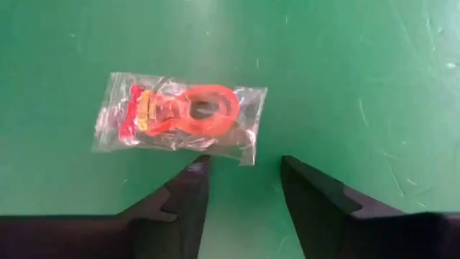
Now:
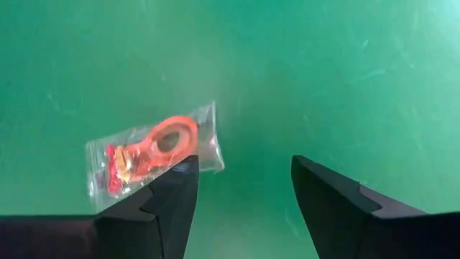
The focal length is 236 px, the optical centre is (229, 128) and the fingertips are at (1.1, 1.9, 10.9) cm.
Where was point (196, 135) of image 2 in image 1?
[235, 115]
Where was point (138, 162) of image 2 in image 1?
[162, 117]
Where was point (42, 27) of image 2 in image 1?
out of view
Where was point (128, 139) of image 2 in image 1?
[159, 87]
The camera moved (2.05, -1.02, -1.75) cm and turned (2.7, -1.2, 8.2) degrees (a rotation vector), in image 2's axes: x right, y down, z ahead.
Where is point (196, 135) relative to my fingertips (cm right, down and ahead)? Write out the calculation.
Match in image 1: (235, 115)
Lens distortion: small
Corrected for the turn = (235, 115) rotated by (-2.7, 1.2, -8.2) degrees = (239, 125)
Disparity in x = 239 - 196 = 43 px
Pixels from centre = 239 - 229 = 10 px
Depth = (focal length · move right - pixels from centre · move ahead) / disparity = (236 · 2.05 - 10 · (-1.75)) / 43 = (483.8 - (-17.5)) / 43 = 501.3 / 43 = 11.7 cm
Right of the camera = (x - centre x) · depth / focal length = (196 - 229) · 11.7 / 236 = -1.6 cm
Down from the camera = (y - centre y) · depth / focal length = (135 - 128) · 11.7 / 236 = 0.3 cm
Offset = (right, down, depth) - fingertips = (-1.6, 0.3, 11.7) - (1.1, 1.9, 10.9) = (-2.7, -1.6, 0.8) cm
Between the fingers? maybe
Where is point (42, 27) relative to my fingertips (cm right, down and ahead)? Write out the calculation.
Match in image 1: out of view, so can't triangulate
Depth by eye ≈ 13.3 cm
Right of the camera ≈ -10.7 cm
Down from the camera ≈ -5.8 cm
Offset = (right, down, depth) - fingertips = (-10.7, -5.8, 13.3) - (1.1, 1.9, 10.9) = (-11.8, -7.7, 2.4) cm
Between the fingers? no
